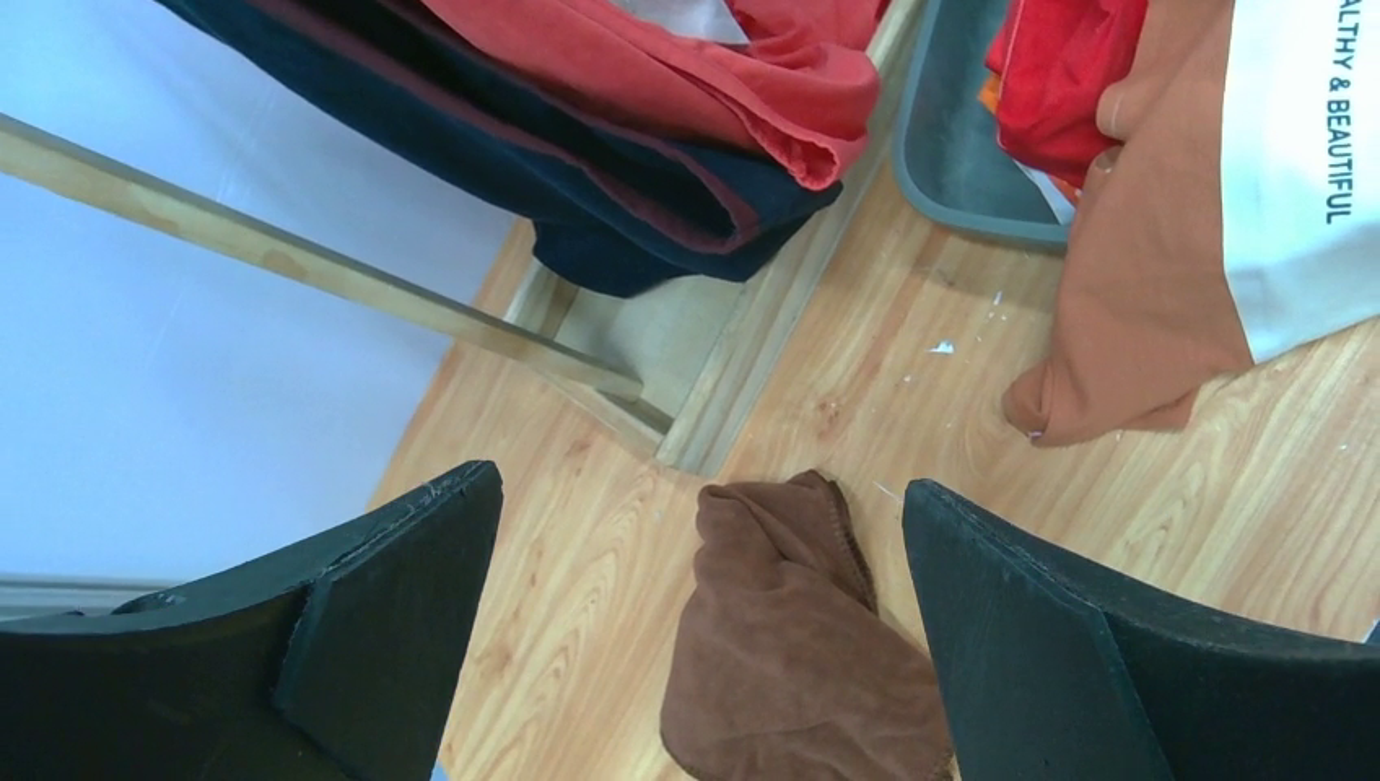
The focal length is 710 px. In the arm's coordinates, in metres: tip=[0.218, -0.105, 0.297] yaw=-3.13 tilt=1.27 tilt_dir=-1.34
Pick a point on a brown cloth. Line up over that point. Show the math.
Brown cloth: at (803, 690)
Where the gripper would land: (1028, 580)
Error right in the picture ≈ -0.109 m
Error up in the picture ≈ -0.058 m
Picture right, in the arm's axes = (cos(yaw), sin(yaw)) = (cos(-3.13), sin(-3.13)) = (-1.000, -0.012)
Picture up, in the arm's axes = (-sin(yaw), cos(yaw)) = (0.012, -1.000)
Move = error right × picture right + error up × picture up = -0.109 × (-1.000, -0.012) + (-0.058) × (0.012, -1.000) = (0.108, 0.059) m
Target = tip + move = (0.218, -0.105) + (0.108, 0.059) = (0.326, -0.046) m
Length of the move = √(0.108² + 0.059²) = 0.123 m
Lined up before moving (within 0.02 m)? 0.123 ≥ 0.02, so no
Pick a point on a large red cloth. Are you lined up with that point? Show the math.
Large red cloth: at (773, 96)
Where the gripper would land: (1028, 580)
Error right in the picture ≈ -0.047 m
Error up in the picture ≈ 0.211 m
Picture right, in the arm's axes = (cos(yaw), sin(yaw)) = (cos(-3.13), sin(-3.13)) = (-1.000, -0.012)
Picture up, in the arm's axes = (-sin(yaw), cos(yaw)) = (0.012, -1.000)
Move = error right × picture right + error up × picture up = -0.047 × (-1.000, -0.012) + 0.211 × (0.012, -1.000) = (0.050, -0.210) m
Target = tip + move = (0.218, -0.105) + (0.050, -0.210) = (0.268, -0.315) m
Length of the move = √(0.050² + (-0.210)²) = 0.216 m
Lined up (within 0.02 m)? 0.216 ≥ 0.02, so no
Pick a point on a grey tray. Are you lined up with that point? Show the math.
Grey tray: at (965, 186)
Where the gripper would land: (1028, 580)
Error right in the picture ≈ -0.004 m
Error up in the picture ≈ 0.237 m
Picture right, in the arm's axes = (cos(yaw), sin(yaw)) = (cos(-3.13), sin(-3.13)) = (-1.000, -0.012)
Picture up, in the arm's axes = (-sin(yaw), cos(yaw)) = (0.012, -1.000)
Move = error right × picture right + error up × picture up = -0.004 × (-1.000, -0.012) + 0.237 × (0.012, -1.000) = (0.007, -0.237) m
Target = tip + move = (0.218, -0.105) + (0.007, -0.237) = (0.225, -0.342) m
Length of the move = √(0.007² + (-0.237)²) = 0.237 m
Lined up (within 0.02 m)? 0.237 ≥ 0.02, so no
